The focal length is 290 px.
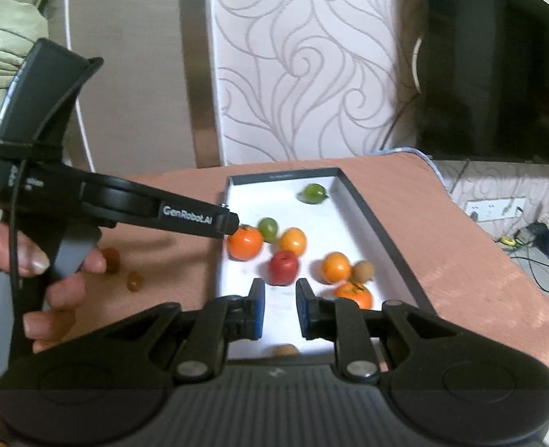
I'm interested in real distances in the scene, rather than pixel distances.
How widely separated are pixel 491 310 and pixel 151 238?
0.42 metres

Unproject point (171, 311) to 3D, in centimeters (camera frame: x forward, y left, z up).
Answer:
(8.2, 3.2, -2.7)

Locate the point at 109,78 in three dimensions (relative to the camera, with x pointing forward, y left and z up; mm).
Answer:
(495, 360, 311)

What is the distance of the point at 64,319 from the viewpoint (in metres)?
0.13

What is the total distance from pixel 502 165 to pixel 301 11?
30.59 inches

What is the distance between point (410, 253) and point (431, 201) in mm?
159

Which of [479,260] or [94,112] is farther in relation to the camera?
[94,112]

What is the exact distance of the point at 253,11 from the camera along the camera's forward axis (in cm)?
49.2

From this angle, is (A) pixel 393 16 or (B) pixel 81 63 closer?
(B) pixel 81 63

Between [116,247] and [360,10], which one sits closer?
[116,247]

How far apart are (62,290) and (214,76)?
0.54 metres

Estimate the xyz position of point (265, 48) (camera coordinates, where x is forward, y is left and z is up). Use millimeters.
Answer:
(541, 21, 375)

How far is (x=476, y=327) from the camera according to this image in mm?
217

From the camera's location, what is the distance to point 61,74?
3.50 inches

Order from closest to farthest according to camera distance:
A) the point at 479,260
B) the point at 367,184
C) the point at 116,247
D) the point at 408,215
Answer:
the point at 479,260, the point at 116,247, the point at 408,215, the point at 367,184

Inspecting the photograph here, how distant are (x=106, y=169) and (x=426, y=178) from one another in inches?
28.12

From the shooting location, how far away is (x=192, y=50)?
48.2 cm

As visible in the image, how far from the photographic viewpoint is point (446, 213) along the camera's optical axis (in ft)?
1.29

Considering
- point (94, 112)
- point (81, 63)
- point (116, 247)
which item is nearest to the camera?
point (81, 63)

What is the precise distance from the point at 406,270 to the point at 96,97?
669 millimetres

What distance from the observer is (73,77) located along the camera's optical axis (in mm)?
94

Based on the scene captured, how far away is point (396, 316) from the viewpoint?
0.08 meters

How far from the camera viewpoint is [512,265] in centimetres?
28.0
